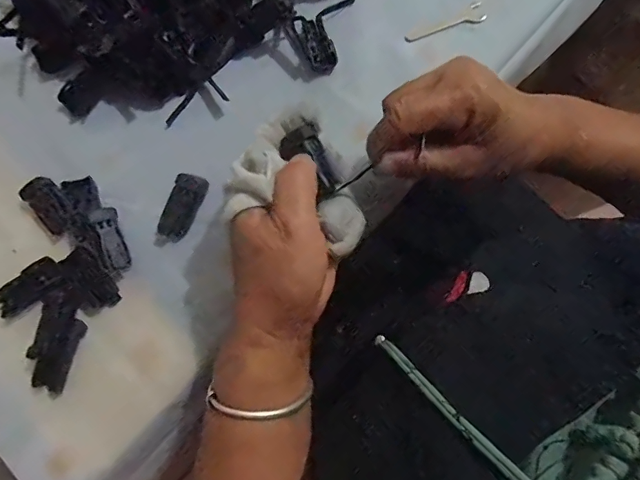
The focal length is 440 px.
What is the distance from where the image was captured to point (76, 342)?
1.085ft

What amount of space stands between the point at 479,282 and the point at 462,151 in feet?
0.24

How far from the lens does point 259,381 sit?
24.6cm

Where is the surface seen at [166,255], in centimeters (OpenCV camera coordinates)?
(-10.8, 1.0, 33.0)

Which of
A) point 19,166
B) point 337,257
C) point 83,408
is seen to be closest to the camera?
point 337,257

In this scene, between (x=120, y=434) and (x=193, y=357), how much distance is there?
6.7cm

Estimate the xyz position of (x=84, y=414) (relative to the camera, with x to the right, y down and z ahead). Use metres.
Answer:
(-0.157, 0.117, 0.325)

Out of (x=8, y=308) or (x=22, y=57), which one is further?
(x=22, y=57)

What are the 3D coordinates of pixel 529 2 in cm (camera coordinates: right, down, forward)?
(17.5, -19.9, 34.3)

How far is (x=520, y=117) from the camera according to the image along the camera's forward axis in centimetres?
23.3

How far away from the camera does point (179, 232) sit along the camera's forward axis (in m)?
0.33

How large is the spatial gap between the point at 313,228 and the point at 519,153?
0.405 feet

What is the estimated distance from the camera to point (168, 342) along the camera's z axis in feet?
1.07

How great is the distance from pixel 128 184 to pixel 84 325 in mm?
105

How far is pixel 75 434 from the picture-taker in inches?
12.69

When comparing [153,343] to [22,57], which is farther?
[22,57]

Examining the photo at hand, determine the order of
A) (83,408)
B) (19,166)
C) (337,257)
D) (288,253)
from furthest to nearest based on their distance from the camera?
1. (19,166)
2. (83,408)
3. (337,257)
4. (288,253)

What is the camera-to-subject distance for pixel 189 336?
324mm

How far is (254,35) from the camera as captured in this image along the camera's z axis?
35.9 cm

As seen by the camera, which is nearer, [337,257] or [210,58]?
[337,257]

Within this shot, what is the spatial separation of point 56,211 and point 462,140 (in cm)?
29.4

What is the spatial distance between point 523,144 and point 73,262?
31.1 centimetres

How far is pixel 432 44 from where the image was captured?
1.117ft
